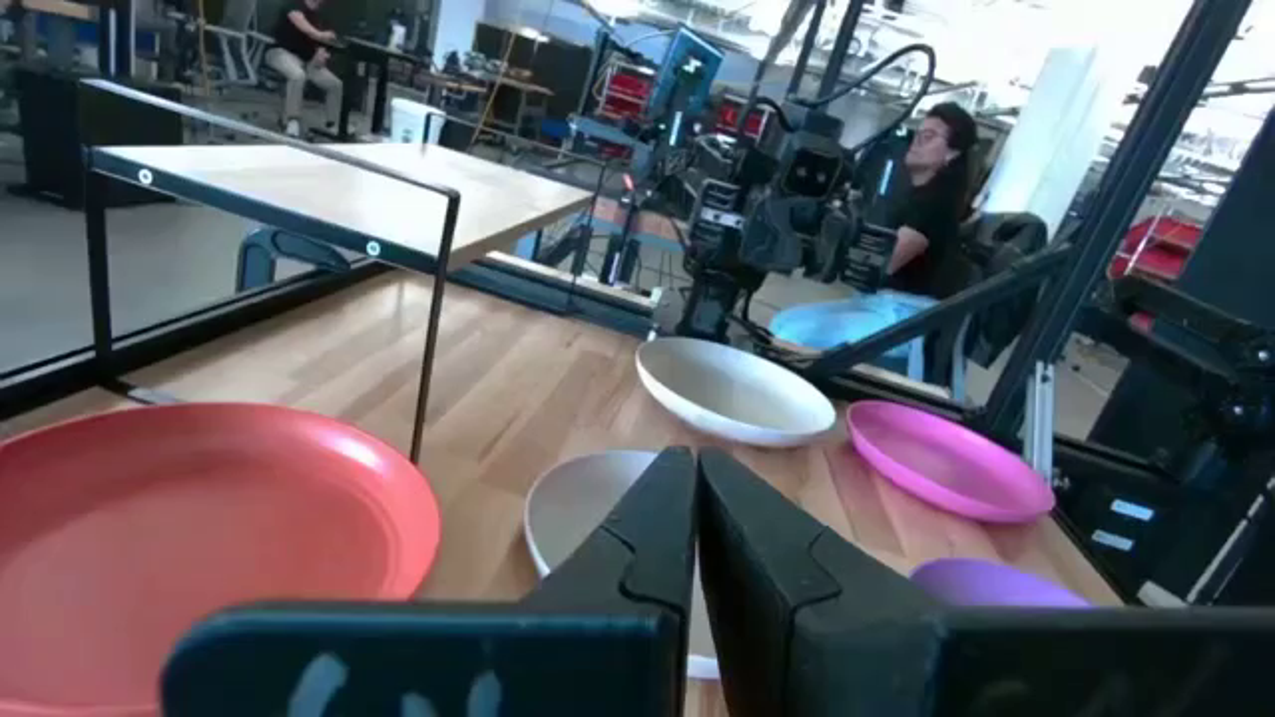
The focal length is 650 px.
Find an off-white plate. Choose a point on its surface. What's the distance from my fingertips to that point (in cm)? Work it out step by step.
Where the fingertips would meet: pixel (701, 476), depth ≈ 11.0 cm
Off-white plate: pixel (742, 399), depth ≈ 65.5 cm
Forward = object depth − fingertip depth = 65.5 − 11.0 = 54.5 cm
Right of the fingertips ≈ 9.2 cm
Down from the fingertips ≈ 1.7 cm
Distance = √(forward² + right² + down²) = √(54.5² + 9.2² + 1.7²) = 55.3 cm
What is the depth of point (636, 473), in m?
0.46
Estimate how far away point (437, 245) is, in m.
0.35
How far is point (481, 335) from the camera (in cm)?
64.5
